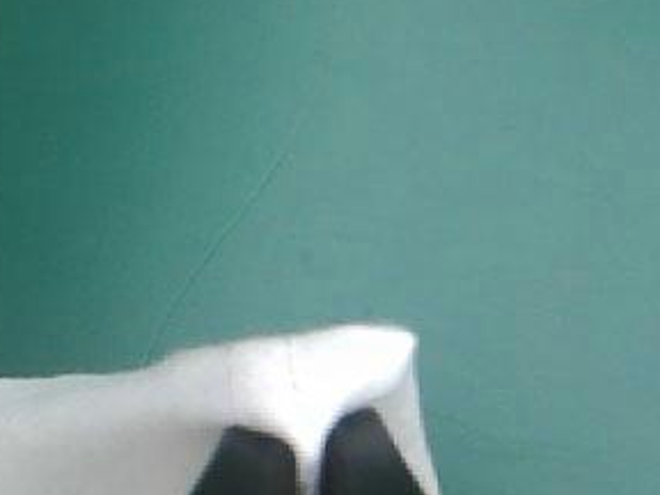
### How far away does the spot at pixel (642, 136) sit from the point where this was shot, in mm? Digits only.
297

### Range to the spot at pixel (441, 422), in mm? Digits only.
280

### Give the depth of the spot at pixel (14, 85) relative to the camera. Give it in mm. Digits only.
306

